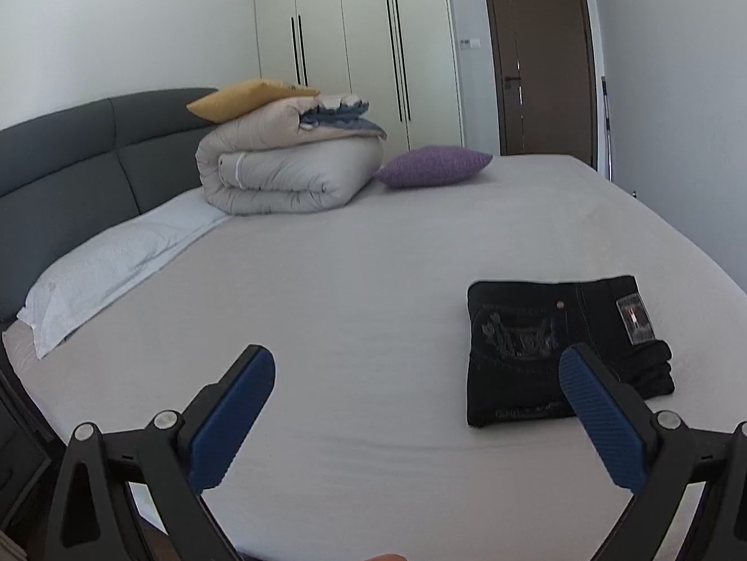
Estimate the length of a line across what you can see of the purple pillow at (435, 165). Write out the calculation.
Physical size ≈ 38.9 cm
Edge pixels: (379, 169), (488, 162)
Size in the image = sqrt((488 - 379)^2 + (169 - 162)^2) = 109 px
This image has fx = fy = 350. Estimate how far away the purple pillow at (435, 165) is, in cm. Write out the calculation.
Depth = focal length * physical size / size in the image = 350 * 38.9 / 109 = 124.9 cm
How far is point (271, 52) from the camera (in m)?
2.32
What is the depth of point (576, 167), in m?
1.22
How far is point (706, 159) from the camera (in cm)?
117.4
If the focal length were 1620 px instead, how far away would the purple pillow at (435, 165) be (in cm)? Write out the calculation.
Depth = focal length * physical size / size in the image = 1620 * 38.9 / 109 = 578.1 cm
